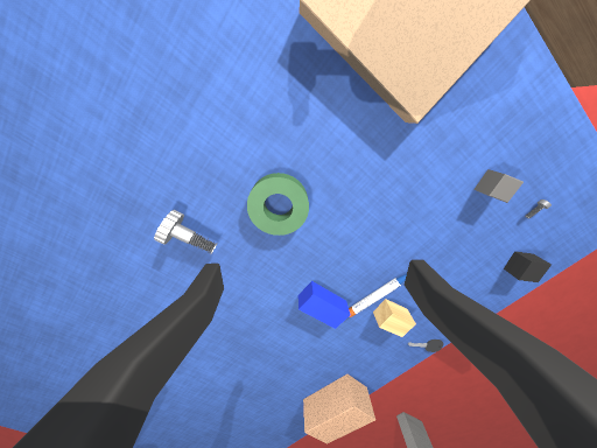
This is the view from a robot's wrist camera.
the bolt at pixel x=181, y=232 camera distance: 251 mm
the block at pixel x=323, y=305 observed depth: 301 mm
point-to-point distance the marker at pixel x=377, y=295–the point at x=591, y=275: 1648 mm
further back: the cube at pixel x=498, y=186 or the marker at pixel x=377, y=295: the marker
